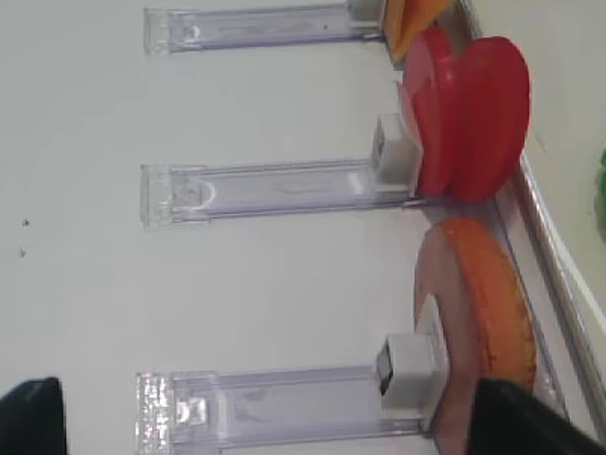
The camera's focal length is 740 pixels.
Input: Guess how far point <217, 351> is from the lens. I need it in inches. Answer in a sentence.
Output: In camera coordinates, point <217, 351> has a depth of 13.7 in.
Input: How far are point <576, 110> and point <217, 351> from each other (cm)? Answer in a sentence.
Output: The distance separating point <576, 110> and point <217, 351> is roughly 25.6 cm.
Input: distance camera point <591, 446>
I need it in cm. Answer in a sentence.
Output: Seen from the camera, point <591, 446> lies at a depth of 9.6 cm.
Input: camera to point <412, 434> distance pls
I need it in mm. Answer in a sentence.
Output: The camera sees point <412, 434> at a depth of 326 mm.
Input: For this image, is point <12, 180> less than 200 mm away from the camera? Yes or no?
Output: No
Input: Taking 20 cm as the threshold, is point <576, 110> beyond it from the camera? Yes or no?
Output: Yes
